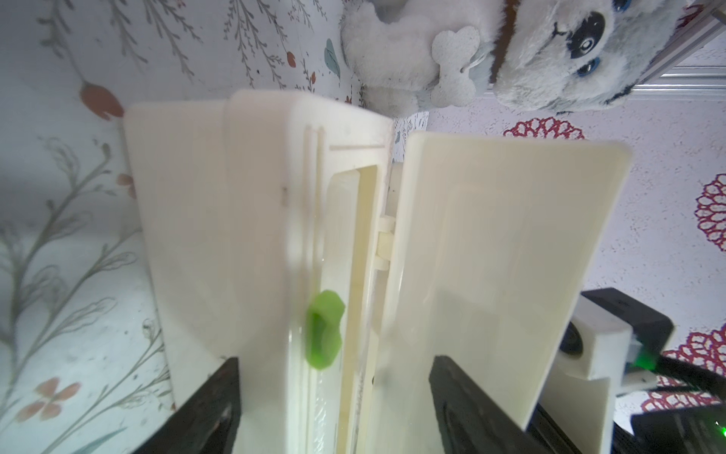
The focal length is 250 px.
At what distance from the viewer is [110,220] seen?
92mm

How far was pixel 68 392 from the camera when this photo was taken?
92mm

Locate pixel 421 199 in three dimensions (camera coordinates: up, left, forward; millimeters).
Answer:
(11, -36, 121)

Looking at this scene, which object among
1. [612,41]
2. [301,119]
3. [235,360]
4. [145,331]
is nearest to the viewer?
[301,119]

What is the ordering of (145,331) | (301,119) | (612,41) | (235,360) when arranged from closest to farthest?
(301,119), (235,360), (145,331), (612,41)

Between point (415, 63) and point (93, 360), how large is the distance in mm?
255

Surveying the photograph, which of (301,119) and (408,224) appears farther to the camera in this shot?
(408,224)

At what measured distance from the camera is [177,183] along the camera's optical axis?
0.083 m

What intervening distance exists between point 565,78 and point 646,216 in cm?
59.9

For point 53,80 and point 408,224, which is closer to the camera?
point 53,80

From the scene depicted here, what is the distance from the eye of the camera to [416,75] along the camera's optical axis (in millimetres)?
212

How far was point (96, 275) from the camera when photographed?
92mm

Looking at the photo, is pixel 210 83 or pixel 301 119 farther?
pixel 210 83

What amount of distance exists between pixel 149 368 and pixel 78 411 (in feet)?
0.079

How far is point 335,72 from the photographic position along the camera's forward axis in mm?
204

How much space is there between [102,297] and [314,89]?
16.2 cm

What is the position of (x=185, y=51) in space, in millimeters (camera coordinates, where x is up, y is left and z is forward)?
(67, 65, 104)

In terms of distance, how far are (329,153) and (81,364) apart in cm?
11.7

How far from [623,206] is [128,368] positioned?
0.834 m

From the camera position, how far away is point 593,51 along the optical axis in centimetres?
17.0

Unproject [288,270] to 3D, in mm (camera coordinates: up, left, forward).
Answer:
(-12, 16, 72)

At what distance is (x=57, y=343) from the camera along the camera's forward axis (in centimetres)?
8.7

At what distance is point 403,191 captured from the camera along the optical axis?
4.96 inches
